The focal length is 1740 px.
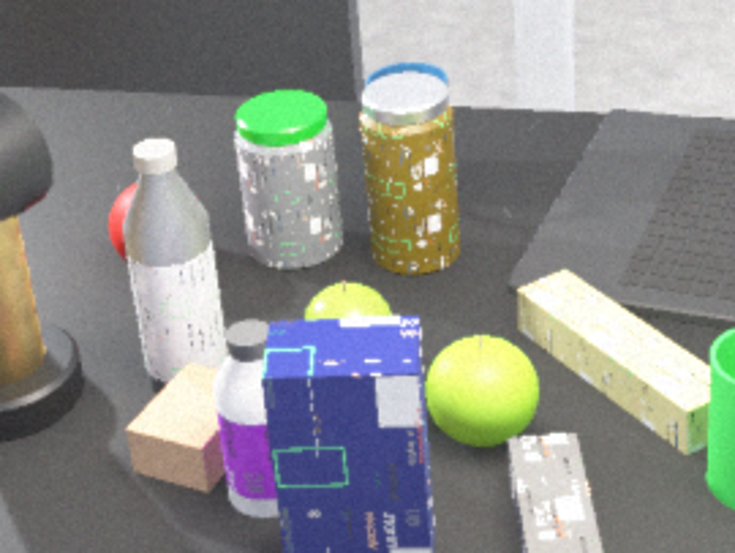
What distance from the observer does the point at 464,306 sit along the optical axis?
138.9 centimetres

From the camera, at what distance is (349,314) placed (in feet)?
4.22

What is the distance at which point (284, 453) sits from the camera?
106.4 centimetres

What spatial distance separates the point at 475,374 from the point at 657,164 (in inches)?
16.20

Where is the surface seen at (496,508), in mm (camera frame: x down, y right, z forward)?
(155, 86, 1182)

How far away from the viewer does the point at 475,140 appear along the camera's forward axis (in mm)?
1619

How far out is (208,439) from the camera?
1.20 m

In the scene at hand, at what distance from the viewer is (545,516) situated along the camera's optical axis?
1117 millimetres

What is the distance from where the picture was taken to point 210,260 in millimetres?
1271

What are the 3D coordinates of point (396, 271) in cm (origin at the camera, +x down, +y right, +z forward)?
(-0.4, 2.3, 142.6)

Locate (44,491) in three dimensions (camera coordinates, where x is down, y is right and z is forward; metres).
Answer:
(0.153, -0.229, 1.228)

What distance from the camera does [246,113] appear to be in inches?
55.50

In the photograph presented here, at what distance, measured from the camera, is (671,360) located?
124.2 cm

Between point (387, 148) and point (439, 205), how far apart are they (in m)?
0.07
